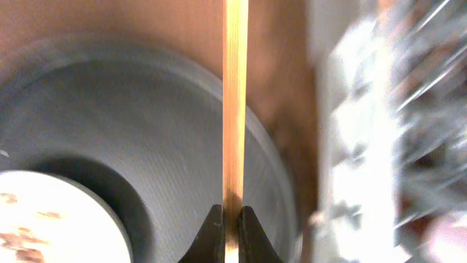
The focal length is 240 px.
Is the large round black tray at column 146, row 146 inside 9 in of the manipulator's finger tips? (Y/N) Y.
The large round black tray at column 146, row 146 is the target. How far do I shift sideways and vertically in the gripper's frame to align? Left 3.2 in, then down 1.3 in.
